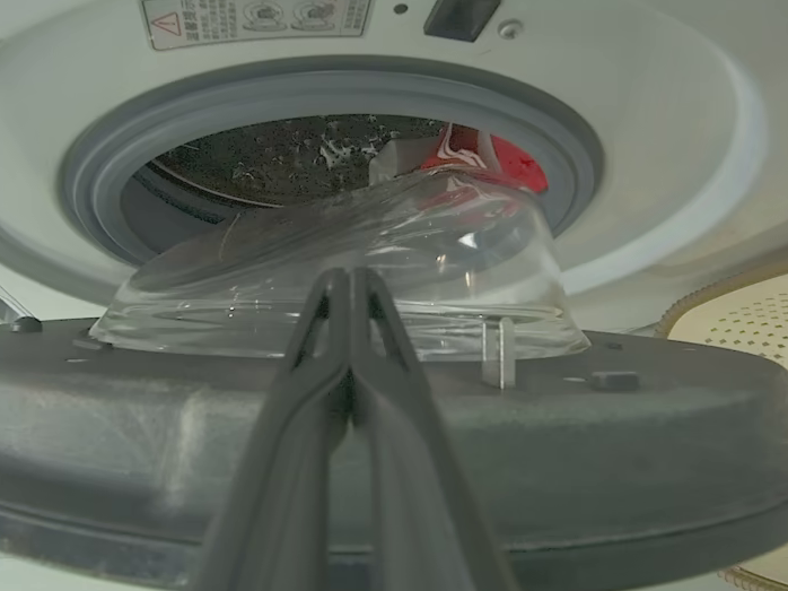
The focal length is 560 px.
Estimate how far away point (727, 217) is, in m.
0.287
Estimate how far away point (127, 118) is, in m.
0.244
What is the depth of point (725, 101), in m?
0.201
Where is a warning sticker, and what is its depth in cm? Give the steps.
Location: (296, 11)
Edges: (146, 23), (370, 6)
Size in pixels = sqrt((370 - 146)**2 + (23 - 6)**2) = 225 px
Real size ~ 7.6 cm
Depth = focal length * real size / size in pixels = 560 * 7.6 / 225 = 18.9 cm
